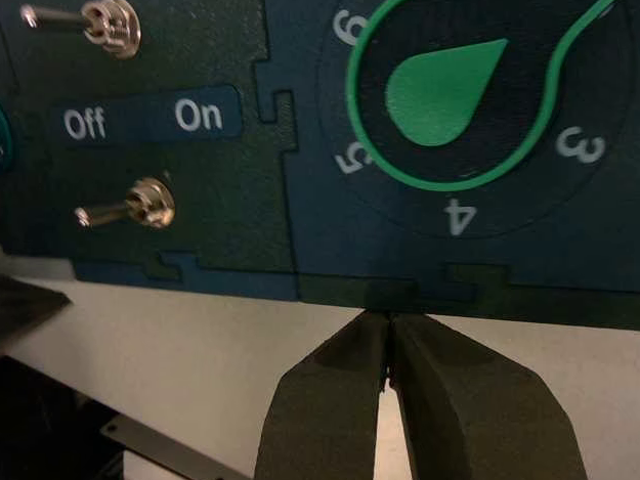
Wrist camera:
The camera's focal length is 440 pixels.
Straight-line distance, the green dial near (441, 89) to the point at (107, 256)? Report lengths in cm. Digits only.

13.1

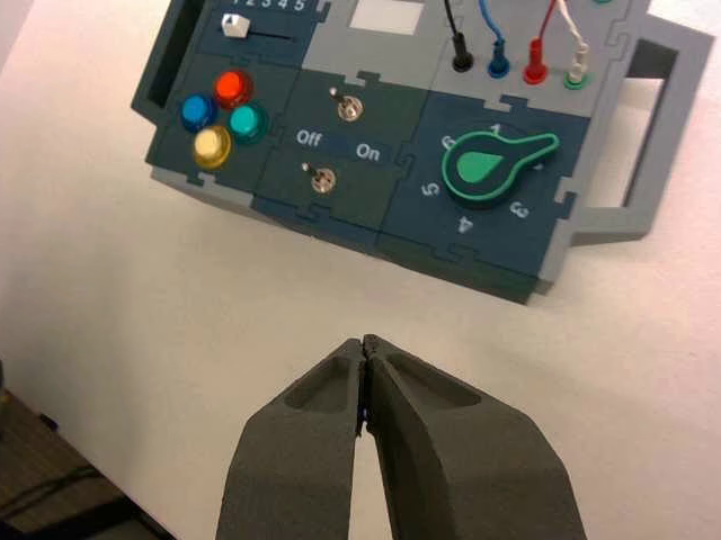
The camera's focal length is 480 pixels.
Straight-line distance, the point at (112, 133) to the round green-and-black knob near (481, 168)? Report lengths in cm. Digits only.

42.0

